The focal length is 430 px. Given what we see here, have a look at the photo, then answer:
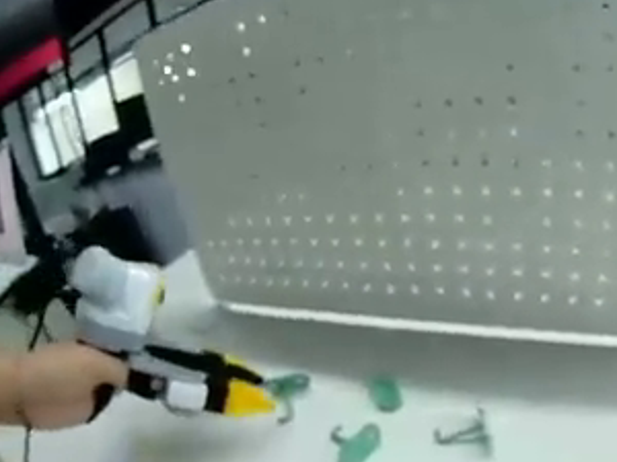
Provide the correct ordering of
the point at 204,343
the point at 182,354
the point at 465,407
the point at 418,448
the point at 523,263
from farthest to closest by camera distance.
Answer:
the point at 204,343
the point at 182,354
the point at 523,263
the point at 465,407
the point at 418,448

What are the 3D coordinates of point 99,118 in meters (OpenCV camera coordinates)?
(-2.603, -1.452, 4.824)

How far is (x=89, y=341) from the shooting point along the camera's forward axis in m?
0.308

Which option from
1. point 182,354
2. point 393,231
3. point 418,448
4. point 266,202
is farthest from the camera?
point 266,202

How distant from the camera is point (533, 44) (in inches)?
10.58

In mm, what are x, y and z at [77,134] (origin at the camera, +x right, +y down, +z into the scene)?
(-2840, -1252, 4689)

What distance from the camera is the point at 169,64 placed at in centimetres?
44.7

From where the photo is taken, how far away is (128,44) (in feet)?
14.205

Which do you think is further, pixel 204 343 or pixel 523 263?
pixel 204 343

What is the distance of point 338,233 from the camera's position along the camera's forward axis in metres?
0.433

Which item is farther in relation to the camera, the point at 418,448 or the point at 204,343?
the point at 204,343

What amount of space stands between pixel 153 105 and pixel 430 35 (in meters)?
0.328

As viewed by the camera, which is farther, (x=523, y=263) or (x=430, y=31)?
(x=523, y=263)

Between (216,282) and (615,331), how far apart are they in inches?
18.60

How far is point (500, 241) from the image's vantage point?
0.348 m

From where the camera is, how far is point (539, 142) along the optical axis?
297 millimetres

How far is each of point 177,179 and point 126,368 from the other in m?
0.262

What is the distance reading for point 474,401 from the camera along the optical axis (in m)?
0.323

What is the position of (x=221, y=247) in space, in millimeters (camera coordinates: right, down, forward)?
(-108, 18, 529)

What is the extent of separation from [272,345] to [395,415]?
185 millimetres

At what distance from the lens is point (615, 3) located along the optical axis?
0.727ft

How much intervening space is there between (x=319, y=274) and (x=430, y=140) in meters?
0.196

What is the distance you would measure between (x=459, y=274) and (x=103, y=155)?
2.999 metres
